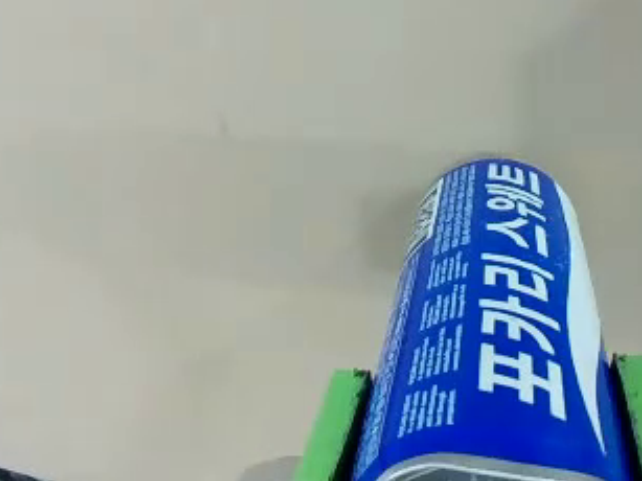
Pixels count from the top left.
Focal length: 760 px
Query: I'd like the distance from the camera to the spot at (162, 197). Answer in cm. No need to be exact.
Result: around 25 cm
Query: I'd like the distance from the camera to the spot at (180, 454). Answer in cm. No need to be exact.
Result: around 30 cm
Query: I'd like the distance from the camera to the spot at (507, 72). Answer in cm. No need to be exact.
Result: around 20 cm
Query: I'd like the distance from the camera to the spot at (180, 452). Answer in cm. No need to be exact.
Result: around 30 cm
